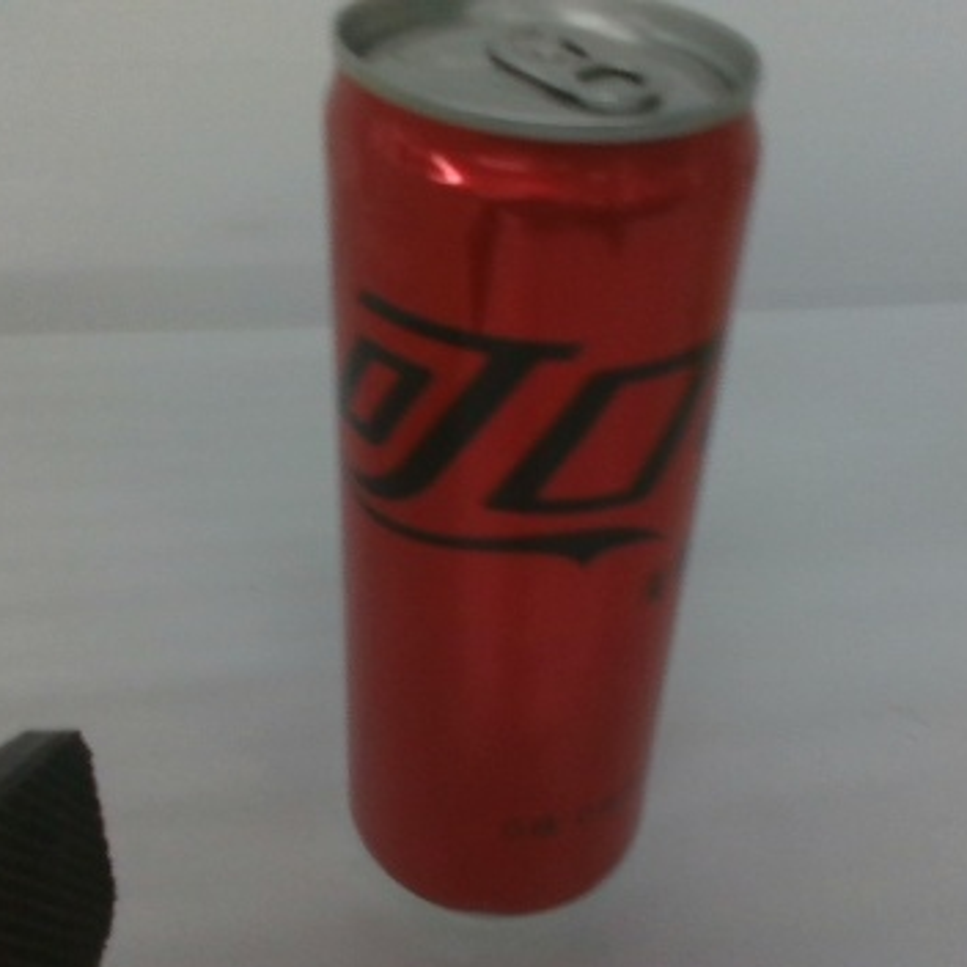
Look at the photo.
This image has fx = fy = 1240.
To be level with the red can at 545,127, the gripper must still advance 0.046 metres.
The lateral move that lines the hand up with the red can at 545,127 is 0.003 metres to the left.
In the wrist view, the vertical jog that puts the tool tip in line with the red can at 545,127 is 0.058 metres up.
